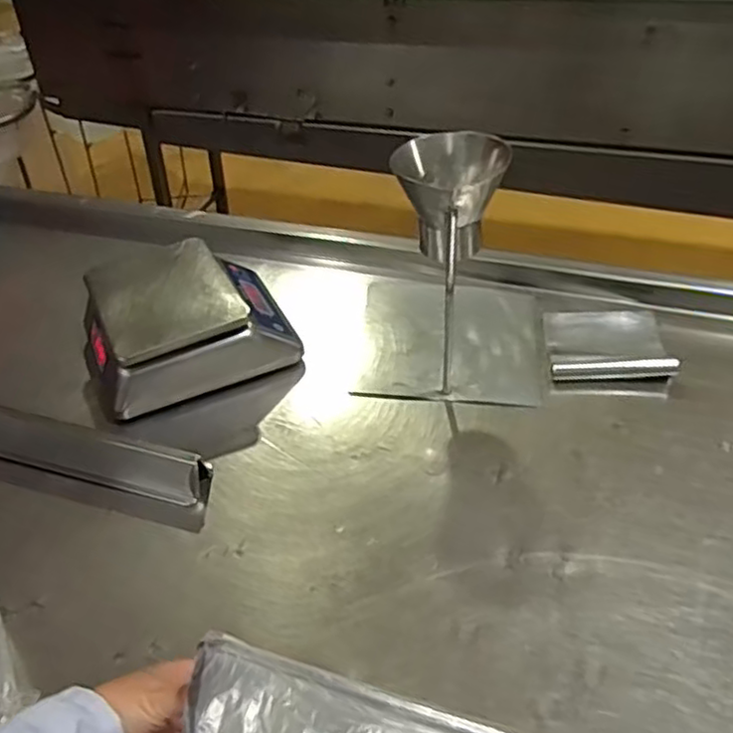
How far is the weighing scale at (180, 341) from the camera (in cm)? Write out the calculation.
Edges: (87, 364), (276, 301)
Actual size ≈ 29.5 cm
Size in pixels = √((276 − 87)² + (364 − 301)²) = 199 px
Focal length ≈ 690 px
Distance = focal length × actual size / size in pixels = 690 × 29.5 / 199 = 102.3 cm
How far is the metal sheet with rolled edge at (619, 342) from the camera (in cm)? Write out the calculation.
Edges: (548, 363), (678, 359)
Actual size ≈ 17.9 cm
Size in pixels = √((678 − 548)² + (363 − 359)²) = 130 px
Distance = focal length × actual size / size in pixels = 690 × 17.9 / 130 = 95.0 cm
